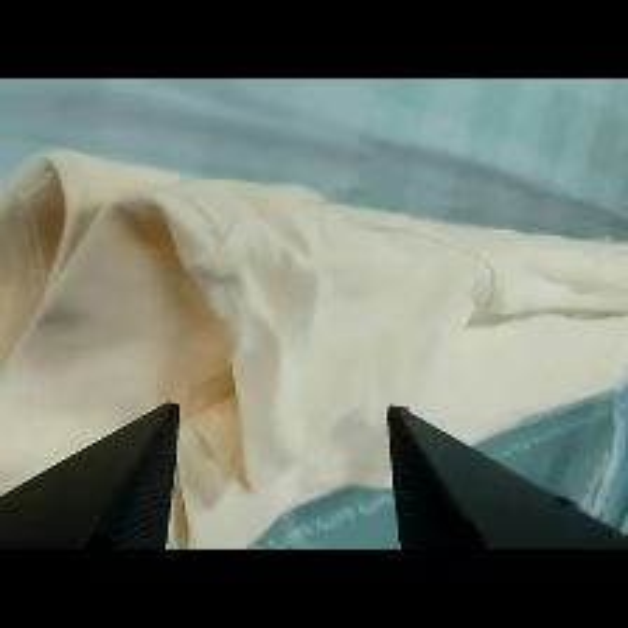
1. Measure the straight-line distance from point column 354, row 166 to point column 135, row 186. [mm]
approx. 104 millimetres
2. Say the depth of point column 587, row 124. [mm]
approx. 423 millimetres
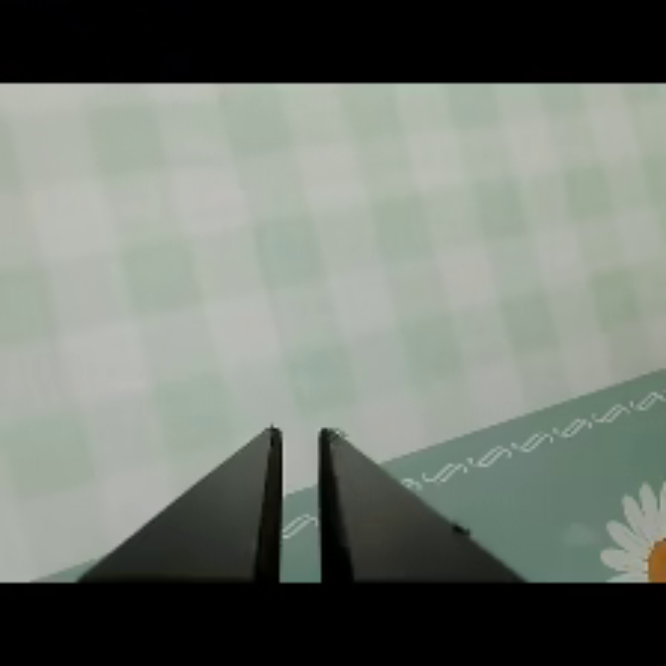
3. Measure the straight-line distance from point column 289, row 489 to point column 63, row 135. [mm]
approx. 230 millimetres
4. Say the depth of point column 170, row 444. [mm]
approx. 385 millimetres
